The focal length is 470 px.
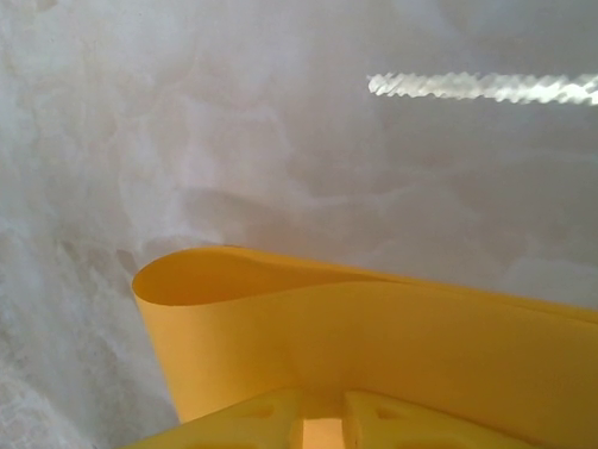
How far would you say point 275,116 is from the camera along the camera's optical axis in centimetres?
8.2

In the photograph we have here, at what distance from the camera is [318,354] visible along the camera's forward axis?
89mm

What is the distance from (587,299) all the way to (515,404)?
0.02 m

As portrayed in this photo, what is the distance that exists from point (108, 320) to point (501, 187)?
0.13 metres

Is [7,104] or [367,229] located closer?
[367,229]

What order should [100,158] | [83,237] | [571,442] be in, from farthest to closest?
[83,237]
[100,158]
[571,442]

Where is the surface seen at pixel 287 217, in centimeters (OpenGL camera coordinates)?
(-0.2, 0.1, -8.7)

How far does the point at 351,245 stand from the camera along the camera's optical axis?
0.08 metres

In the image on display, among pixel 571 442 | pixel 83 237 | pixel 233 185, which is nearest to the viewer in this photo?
pixel 571 442

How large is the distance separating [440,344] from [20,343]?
22.4 centimetres

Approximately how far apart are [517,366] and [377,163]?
36 millimetres

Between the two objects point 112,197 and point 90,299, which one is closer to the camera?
point 112,197

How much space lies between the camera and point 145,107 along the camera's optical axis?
106 millimetres

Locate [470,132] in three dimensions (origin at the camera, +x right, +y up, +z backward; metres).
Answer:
(0.022, 0.012, -0.060)

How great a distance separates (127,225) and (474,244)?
9.4 centimetres

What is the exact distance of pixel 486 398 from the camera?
6.9 cm

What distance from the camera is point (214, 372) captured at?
10.9cm

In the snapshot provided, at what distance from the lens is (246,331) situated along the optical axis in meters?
0.10

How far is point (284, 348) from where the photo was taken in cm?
9.4

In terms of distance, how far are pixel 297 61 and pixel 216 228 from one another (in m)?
0.04

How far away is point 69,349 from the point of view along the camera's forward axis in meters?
0.19

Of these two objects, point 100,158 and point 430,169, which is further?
point 100,158

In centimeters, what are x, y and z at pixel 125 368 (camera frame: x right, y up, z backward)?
(-5.7, -4.8, -15.7)
